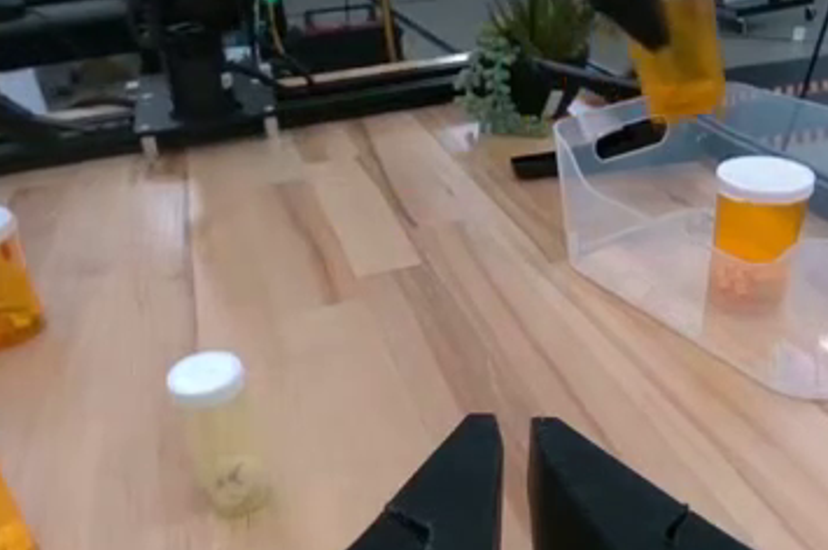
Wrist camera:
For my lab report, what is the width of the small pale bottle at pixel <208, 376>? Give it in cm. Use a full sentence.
The small pale bottle at pixel <208, 376> is approximately 2.4 cm in width.
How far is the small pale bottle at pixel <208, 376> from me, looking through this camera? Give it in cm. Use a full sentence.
Relative to the camera, the small pale bottle at pixel <208, 376> sits at a depth of 27.5 cm.
